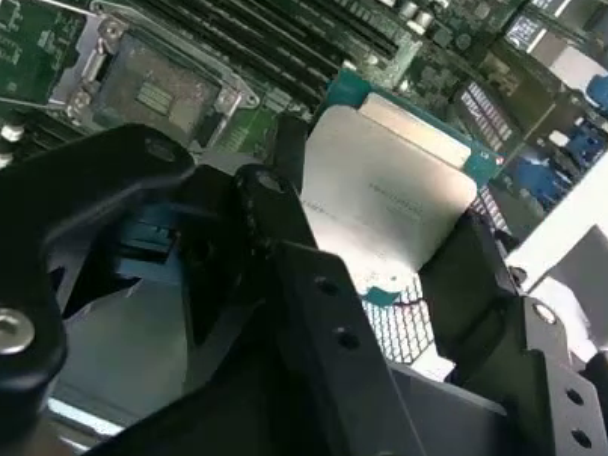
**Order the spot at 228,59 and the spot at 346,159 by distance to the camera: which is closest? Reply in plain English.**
The spot at 346,159 is closer.

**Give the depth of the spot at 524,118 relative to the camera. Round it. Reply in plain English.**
Maybe 25 centimetres.

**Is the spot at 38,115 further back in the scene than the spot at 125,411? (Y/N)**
Y

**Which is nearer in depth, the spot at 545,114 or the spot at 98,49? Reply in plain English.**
The spot at 545,114, it seems.

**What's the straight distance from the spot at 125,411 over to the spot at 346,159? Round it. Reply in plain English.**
My estimate is 21 centimetres.

